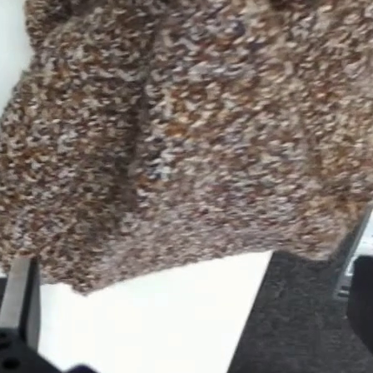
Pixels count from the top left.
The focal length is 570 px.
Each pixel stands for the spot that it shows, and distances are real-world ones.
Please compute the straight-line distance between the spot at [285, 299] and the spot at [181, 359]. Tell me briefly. 0.95 metres or so.
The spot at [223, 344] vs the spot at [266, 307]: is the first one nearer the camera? yes
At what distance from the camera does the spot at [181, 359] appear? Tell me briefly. Around 0.50 metres.
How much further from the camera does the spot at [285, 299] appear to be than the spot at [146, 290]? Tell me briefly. Roughly 0.95 metres farther from the camera.
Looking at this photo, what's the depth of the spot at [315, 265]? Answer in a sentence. I'd say 1.41 metres.
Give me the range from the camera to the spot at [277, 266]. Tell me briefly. Approximately 1.37 metres.
